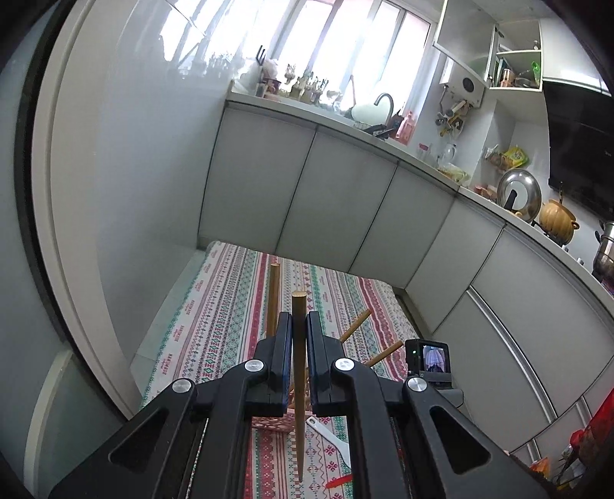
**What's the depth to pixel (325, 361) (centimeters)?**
8 cm

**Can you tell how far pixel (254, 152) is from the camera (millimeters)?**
920 mm

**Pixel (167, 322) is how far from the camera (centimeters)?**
73 cm

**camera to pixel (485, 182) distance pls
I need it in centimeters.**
121 cm

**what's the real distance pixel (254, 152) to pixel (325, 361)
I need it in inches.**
39 in

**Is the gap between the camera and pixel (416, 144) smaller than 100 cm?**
no

